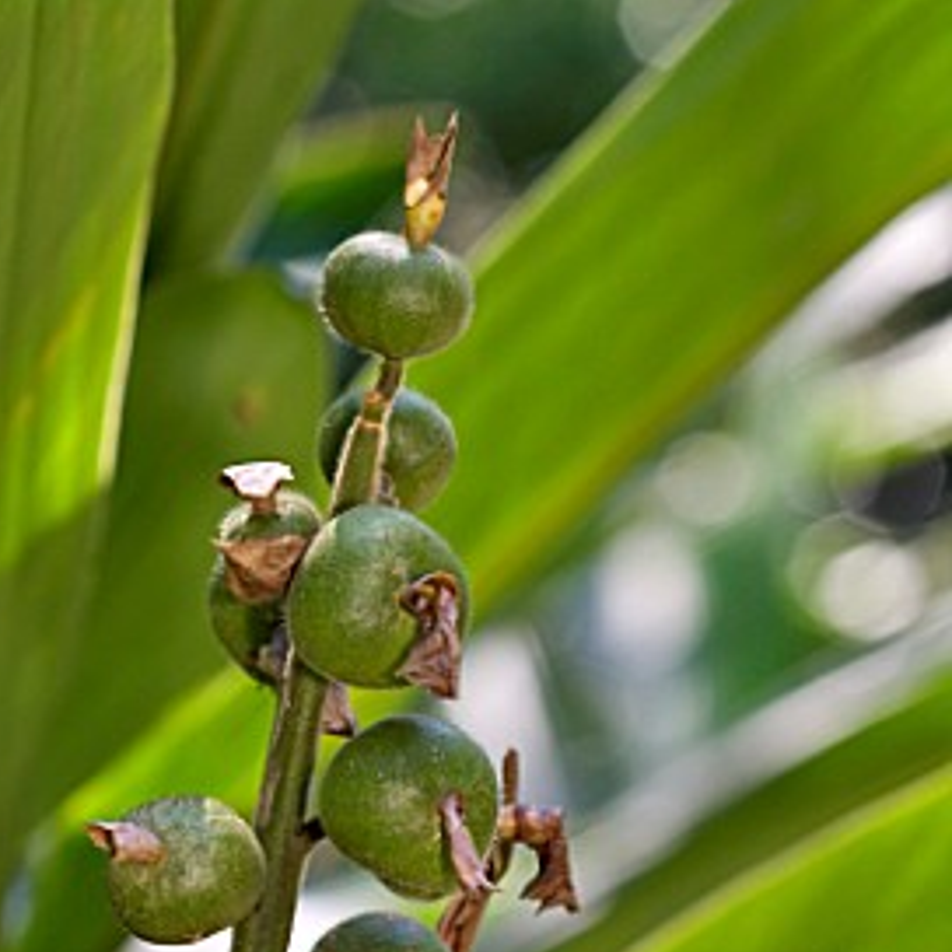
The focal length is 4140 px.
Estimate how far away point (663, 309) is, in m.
0.536
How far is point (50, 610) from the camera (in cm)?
51.0
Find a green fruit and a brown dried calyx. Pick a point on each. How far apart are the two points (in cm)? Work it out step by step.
Green fruit: pixel (365, 593), depth ≈ 33.9 cm
Brown dried calyx: pixel (264, 530), depth ≈ 35.5 cm
Gap in the image plane ≈ 1.1 cm
Depth gap = 35.5 - 33.9 = 1.6 cm
Straight-line distance = sqrt(gap in the image plane^2 + depth gap^2) = sqrt(1.1^2 + 1.6^2) = 1.9 cm
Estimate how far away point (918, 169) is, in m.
0.518
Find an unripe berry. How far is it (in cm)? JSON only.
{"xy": [407, 803], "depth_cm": 34.5}
